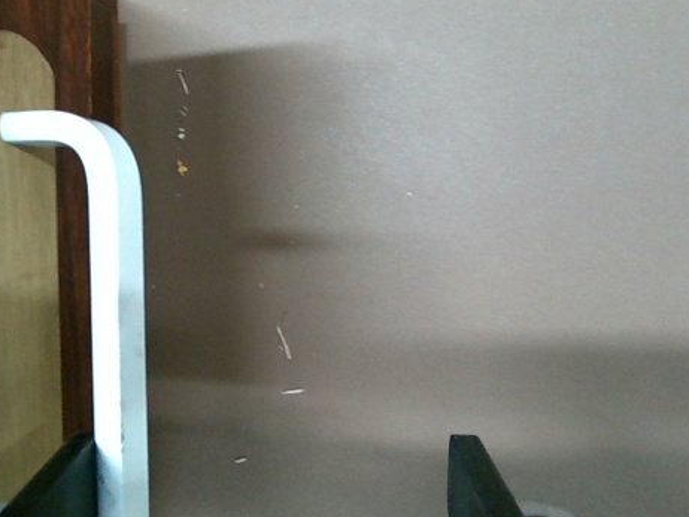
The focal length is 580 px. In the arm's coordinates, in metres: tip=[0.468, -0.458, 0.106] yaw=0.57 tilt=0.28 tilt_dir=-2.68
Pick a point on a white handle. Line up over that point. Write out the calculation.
White handle: pixel (114, 192)
Where the gripper would land: (361, 344)
Gap right in the picture ≈ -0.030 m
Gap up in the picture ≈ 0.074 m
Picture right, in the arm's axes = (cos(yaw), sin(yaw)) = (cos(0.57), sin(0.57)) = (0.842, 0.540)
Picture up, in the arm's axes = (-sin(yaw), cos(yaw)) = (-0.540, 0.842)
Move = gap right × picture right + gap up × picture up = -0.030 × (0.842, 0.540) + 0.074 × (-0.540, 0.842) = (-0.065, 0.046) m
Goal = tip + move = (0.468, -0.458) + (-0.065, 0.046) = (0.403, -0.412) m
Distance to move = √((-0.065)² + 0.046²) = 0.080 m
Lined up to begin with (within 0.02 m)? 0.080 ≥ 0.02, so no
